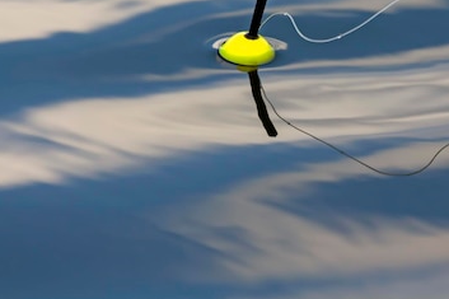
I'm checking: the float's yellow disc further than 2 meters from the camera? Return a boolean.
False
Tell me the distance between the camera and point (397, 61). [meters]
1.035 meters.
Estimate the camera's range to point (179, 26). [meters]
1.061 meters.
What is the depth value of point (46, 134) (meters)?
0.960 meters.
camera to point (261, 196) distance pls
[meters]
0.919 meters.
